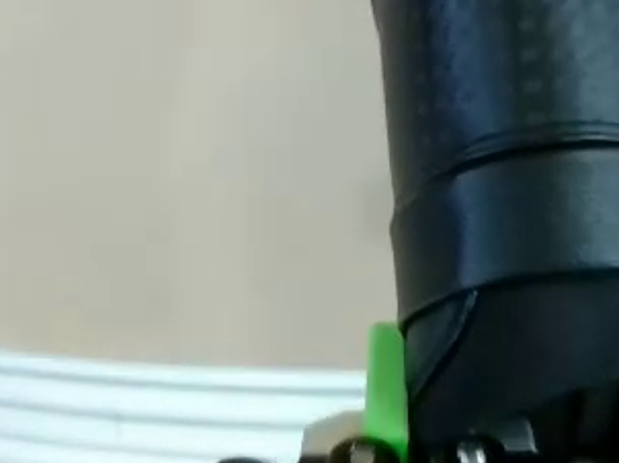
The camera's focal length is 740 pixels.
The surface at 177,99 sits 372 millimetres from the camera.
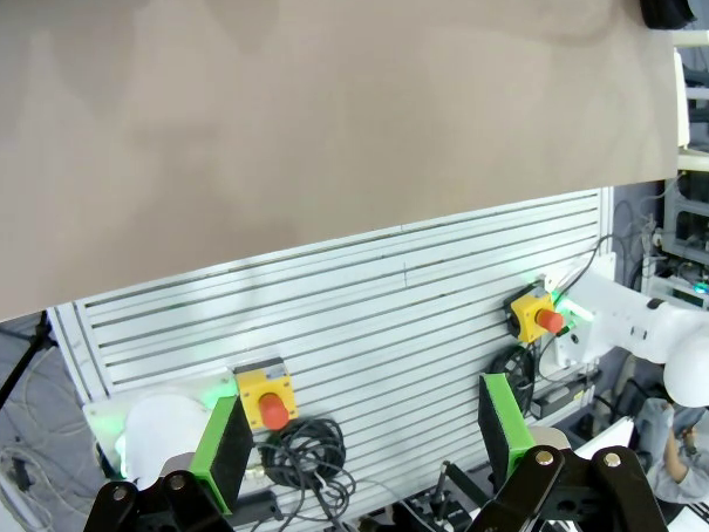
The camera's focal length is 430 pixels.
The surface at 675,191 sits 1785 millimetres from the camera.
